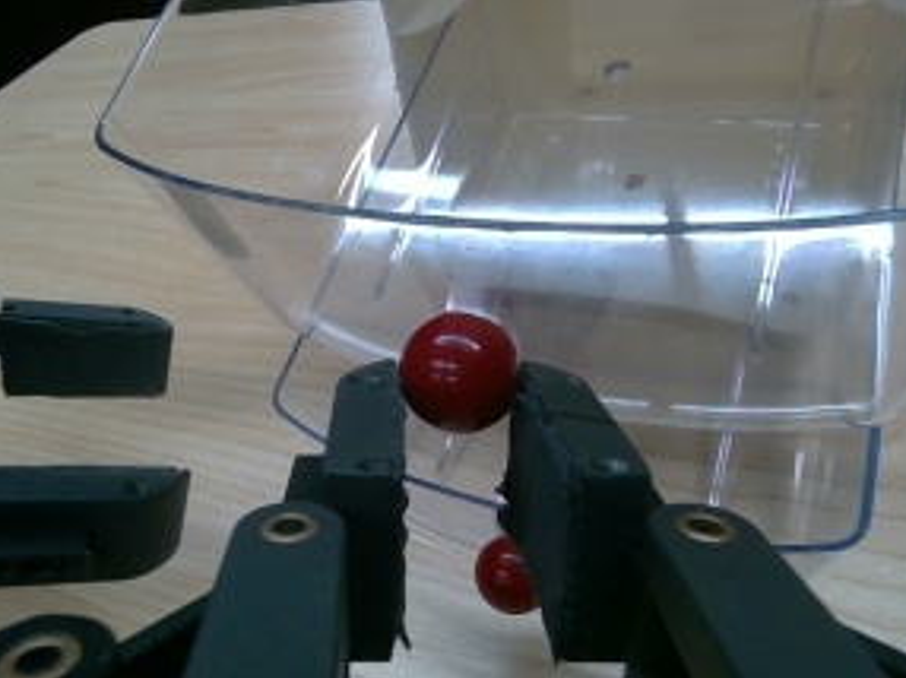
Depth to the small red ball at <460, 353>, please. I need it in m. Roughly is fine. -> Close to 0.10 m.
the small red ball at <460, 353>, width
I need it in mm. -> Close to 17 mm.
